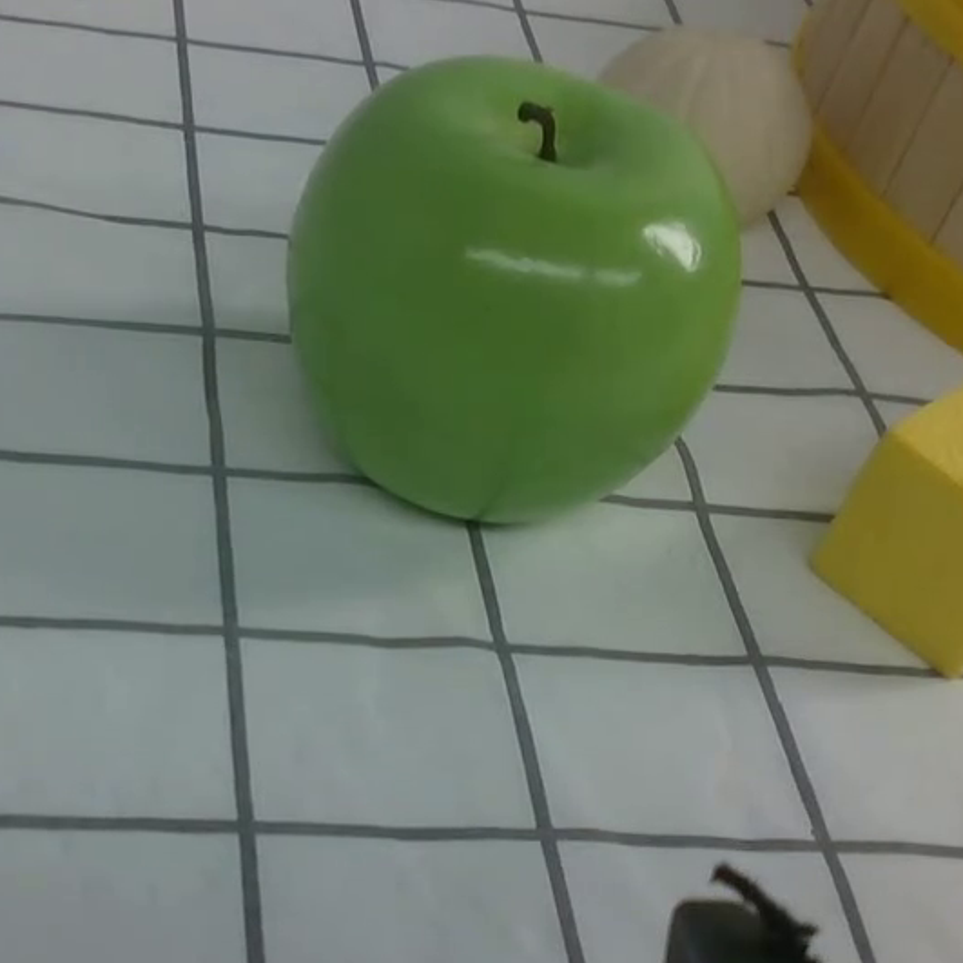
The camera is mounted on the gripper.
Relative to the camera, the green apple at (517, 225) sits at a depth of 25.6 cm.
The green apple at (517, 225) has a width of 7.5 cm.
